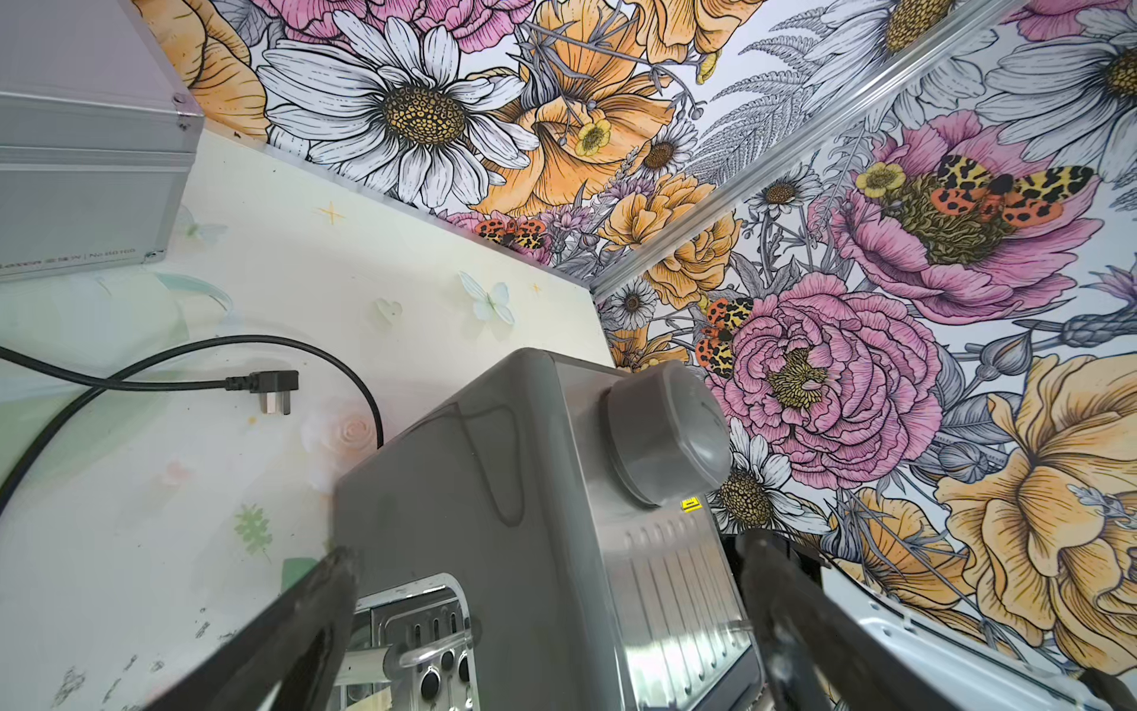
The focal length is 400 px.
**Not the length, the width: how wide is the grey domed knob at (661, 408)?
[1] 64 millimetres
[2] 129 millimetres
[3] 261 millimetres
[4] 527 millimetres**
[1]

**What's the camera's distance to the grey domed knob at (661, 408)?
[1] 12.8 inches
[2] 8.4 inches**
[2]

